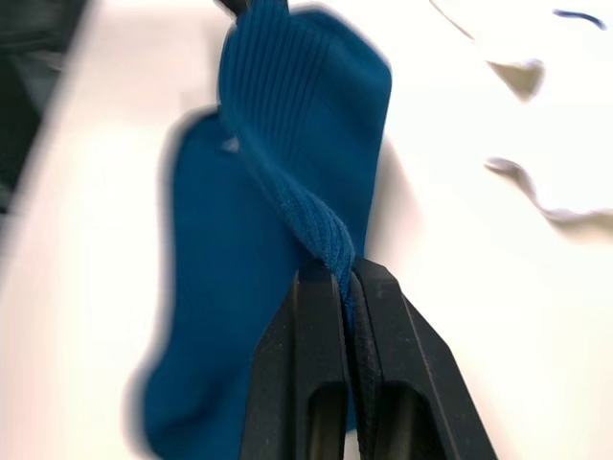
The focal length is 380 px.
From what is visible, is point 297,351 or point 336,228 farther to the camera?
point 336,228

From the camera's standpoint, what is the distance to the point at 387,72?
0.179 m

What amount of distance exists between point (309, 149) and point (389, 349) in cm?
10.6

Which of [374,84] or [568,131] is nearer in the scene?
[374,84]

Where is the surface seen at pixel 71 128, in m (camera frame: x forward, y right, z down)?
(0.255, -0.161, -0.069)

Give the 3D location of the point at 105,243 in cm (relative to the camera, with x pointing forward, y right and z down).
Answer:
(20.4, -10.9, 0.8)

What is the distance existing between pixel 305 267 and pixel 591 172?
19.9 cm

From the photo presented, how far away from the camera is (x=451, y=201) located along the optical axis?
206 millimetres

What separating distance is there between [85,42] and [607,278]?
1.317 feet

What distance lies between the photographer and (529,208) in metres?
0.200

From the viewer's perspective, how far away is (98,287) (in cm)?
19.0

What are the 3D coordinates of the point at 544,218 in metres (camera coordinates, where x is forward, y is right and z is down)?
(0.197, 0.127, -0.006)

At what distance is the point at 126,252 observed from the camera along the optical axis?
0.200 m

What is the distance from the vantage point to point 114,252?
20.0cm

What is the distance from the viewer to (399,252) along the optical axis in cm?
19.0

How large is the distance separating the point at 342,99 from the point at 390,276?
10.6 centimetres

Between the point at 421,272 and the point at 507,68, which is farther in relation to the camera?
the point at 507,68

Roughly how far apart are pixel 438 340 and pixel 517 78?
10.22 inches

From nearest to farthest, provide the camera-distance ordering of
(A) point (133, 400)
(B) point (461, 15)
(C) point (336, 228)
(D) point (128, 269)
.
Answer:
(C) point (336, 228), (A) point (133, 400), (D) point (128, 269), (B) point (461, 15)

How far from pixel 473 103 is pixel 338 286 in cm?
22.1

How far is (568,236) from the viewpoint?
0.624 ft

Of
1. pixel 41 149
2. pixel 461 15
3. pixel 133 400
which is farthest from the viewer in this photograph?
pixel 461 15

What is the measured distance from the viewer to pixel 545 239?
190 mm
